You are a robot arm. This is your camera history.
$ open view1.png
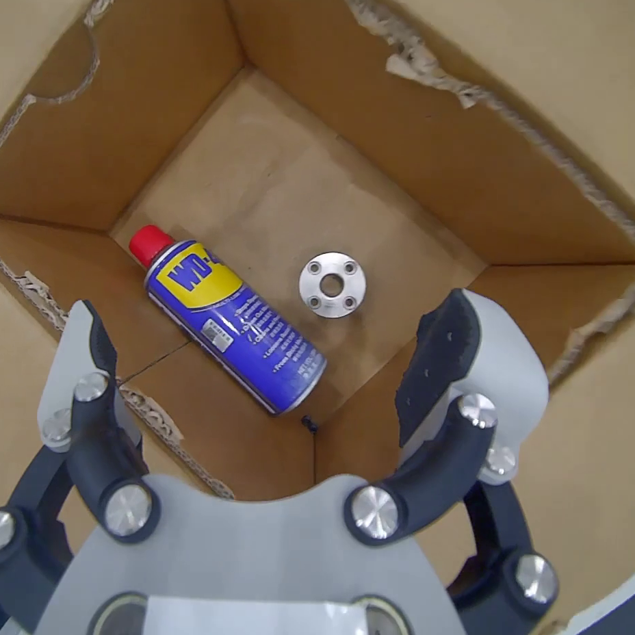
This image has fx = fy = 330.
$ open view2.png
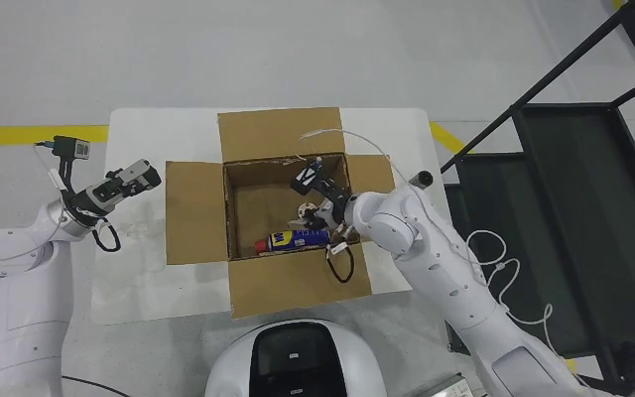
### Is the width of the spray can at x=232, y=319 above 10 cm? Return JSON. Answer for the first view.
{"result": false}

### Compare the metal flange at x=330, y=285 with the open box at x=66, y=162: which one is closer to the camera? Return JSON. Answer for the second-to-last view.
{"result": "open box"}

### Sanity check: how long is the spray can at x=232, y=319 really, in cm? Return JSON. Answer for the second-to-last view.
{"result_cm": 20.0}

